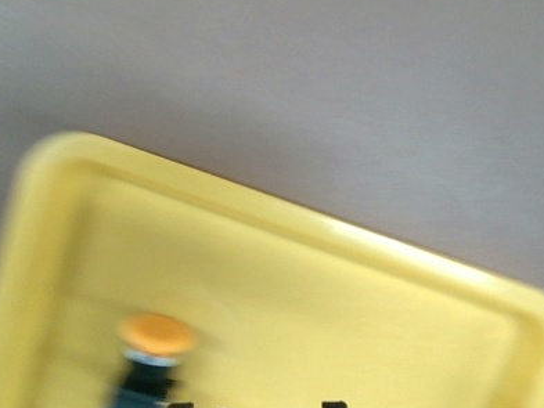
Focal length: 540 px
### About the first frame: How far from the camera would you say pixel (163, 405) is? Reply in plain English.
Pixel (163, 405) has a depth from the camera of 12 in.

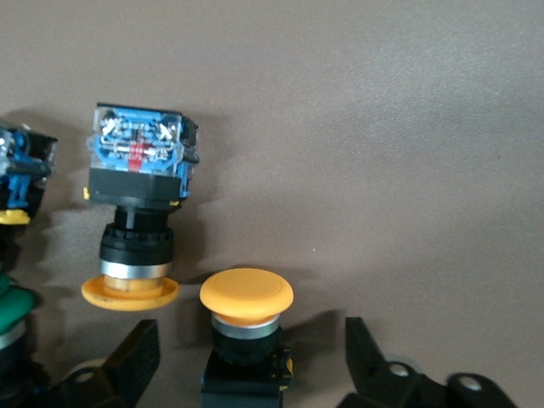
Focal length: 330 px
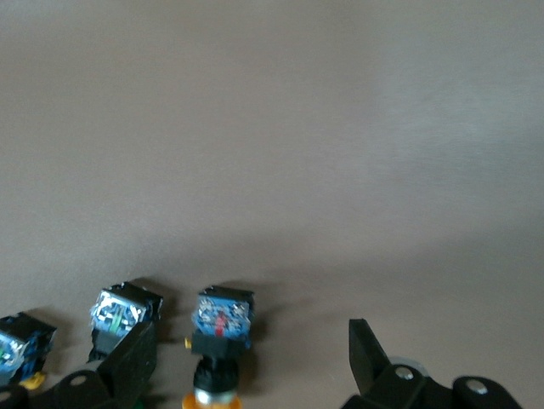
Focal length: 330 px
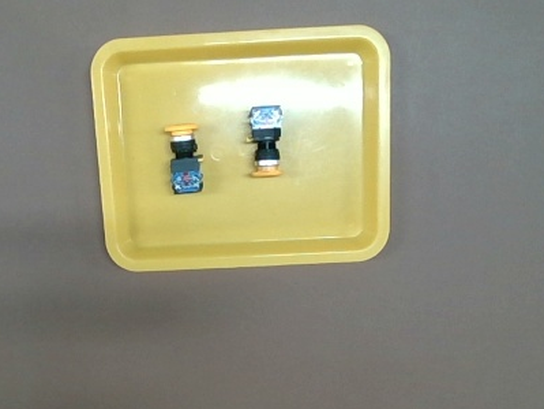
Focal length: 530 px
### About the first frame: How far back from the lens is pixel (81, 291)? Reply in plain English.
The z-distance from the camera to pixel (81, 291) is 13 in.

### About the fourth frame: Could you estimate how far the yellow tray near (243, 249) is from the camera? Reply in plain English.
The yellow tray near (243, 249) appears at a camera distance of 25 in.

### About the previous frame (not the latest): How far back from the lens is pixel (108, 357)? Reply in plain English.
Measured from the camera, pixel (108, 357) is 5 in away.

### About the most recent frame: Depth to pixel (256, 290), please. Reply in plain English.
Along the camera's viewing axis, pixel (256, 290) is 26 in out.

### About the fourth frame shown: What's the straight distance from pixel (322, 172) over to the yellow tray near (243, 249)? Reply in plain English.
As the crow flies, pixel (322, 172) to the yellow tray near (243, 249) is 5 in.

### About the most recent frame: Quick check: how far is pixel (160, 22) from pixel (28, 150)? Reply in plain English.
distance from pixel (160, 22) to pixel (28, 150) is roughly 9 in

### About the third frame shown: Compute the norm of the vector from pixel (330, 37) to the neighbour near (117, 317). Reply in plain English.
The 3D distance between pixel (330, 37) and the neighbour near (117, 317) comes to 9 in.

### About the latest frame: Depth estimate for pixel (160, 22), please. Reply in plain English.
Pixel (160, 22) has a depth from the camera of 24 in.

